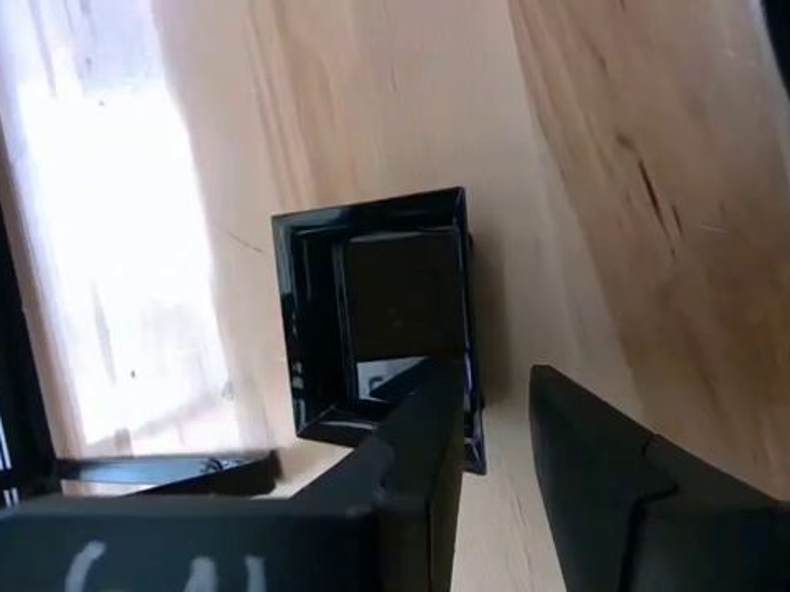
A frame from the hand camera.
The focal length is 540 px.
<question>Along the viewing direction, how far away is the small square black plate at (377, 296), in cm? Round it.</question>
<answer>14</answer>
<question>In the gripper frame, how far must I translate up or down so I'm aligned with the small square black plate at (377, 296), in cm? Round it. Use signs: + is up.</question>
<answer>1</answer>
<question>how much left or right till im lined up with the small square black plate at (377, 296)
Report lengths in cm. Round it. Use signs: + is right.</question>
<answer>-3</answer>
